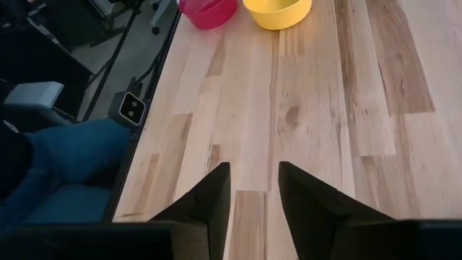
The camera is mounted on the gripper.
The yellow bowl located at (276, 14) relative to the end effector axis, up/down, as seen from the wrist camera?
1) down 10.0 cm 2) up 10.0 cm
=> 2
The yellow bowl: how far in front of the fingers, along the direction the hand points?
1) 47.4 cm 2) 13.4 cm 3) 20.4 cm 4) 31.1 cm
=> 4
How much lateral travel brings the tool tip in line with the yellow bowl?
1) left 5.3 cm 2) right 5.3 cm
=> 2
